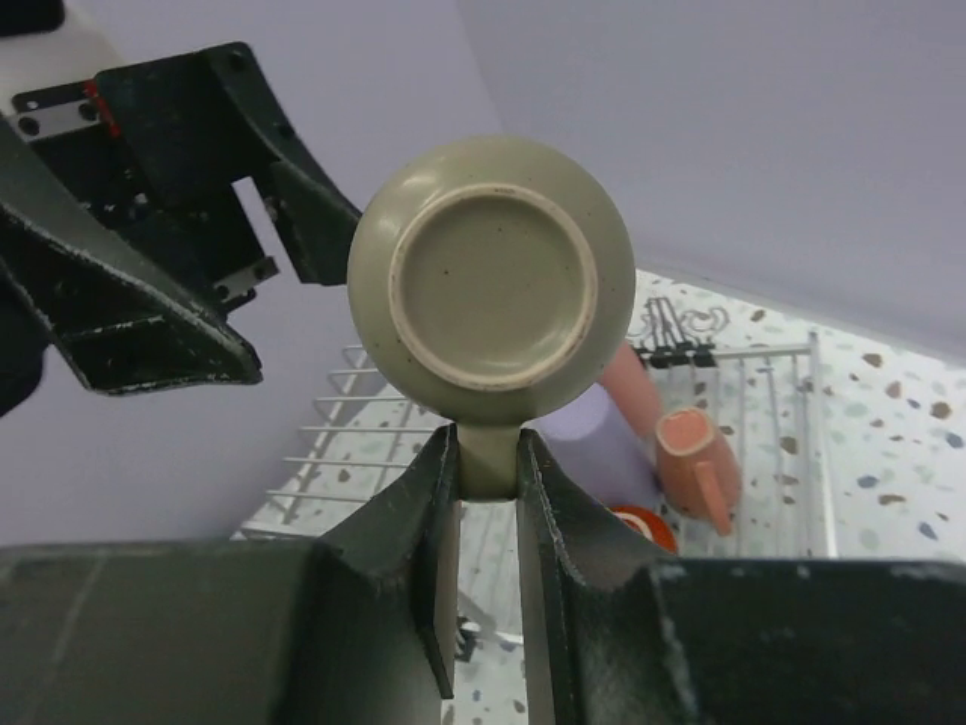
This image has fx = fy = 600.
(1) Which is farther out, the dish rack or the beige cup located at <491, 260>?
Solution: the dish rack
(2) I'm about to grab the beige cup located at <491, 260>. How wide is it?
Solution: around 5.6 cm
(3) How much is the distance from the beige cup located at <491, 260> to the dish rack located at <759, 391>?
Solution: around 57.6 cm
